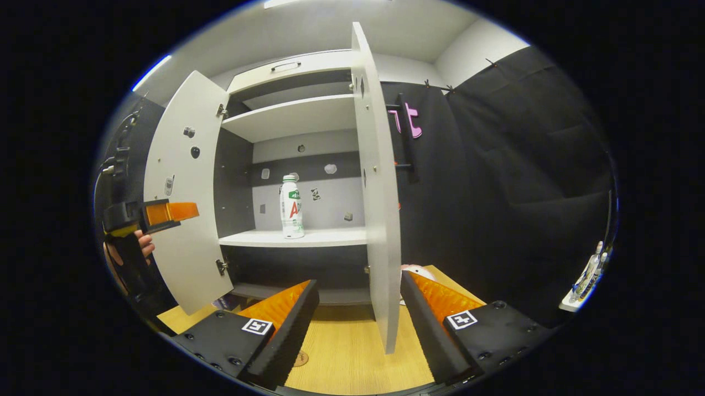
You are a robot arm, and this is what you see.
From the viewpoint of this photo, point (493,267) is 68.4 cm away.
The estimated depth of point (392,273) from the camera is 18.1 cm.
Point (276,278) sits 60.2 cm from the camera.
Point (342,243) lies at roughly 44.6 cm from the camera.
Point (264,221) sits 73.1 cm from the camera.
